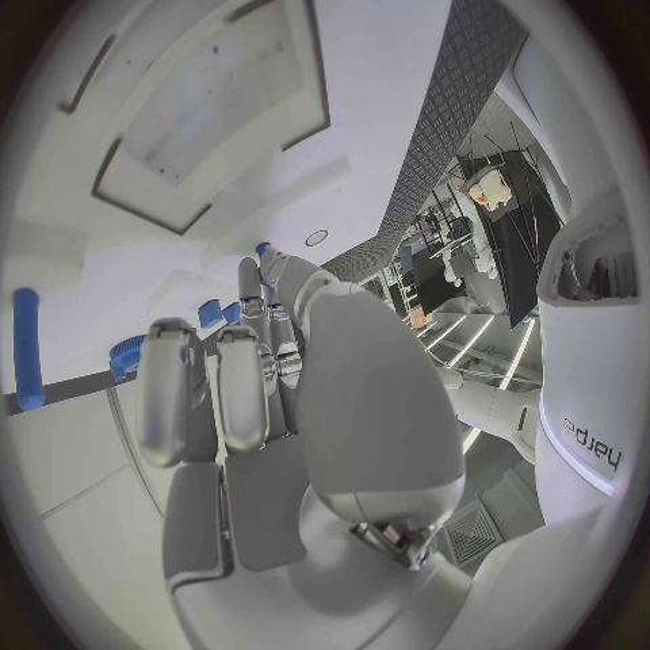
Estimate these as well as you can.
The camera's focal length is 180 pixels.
Is the camera closer to pixel (210, 180) than to pixel (417, 164)?
Yes
pixel (444, 202) or pixel (354, 236) nearer to camera
Reply in plain English.
Pixel (354, 236) is the nearer one.
How far is pixel (432, 178) from where the picture was taken? Use centimetres. Round it. Reply in plain English.
It's 15 cm away.
Depth estimate for pixel (260, 239), please. Use centimetres. Round it. Reply in plain English.
Roughly 12 cm.
What distance separates pixel (285, 240) from the camera? Use centimetres. Round it. Reply in plain English.
Pixel (285, 240) sits about 14 cm away.
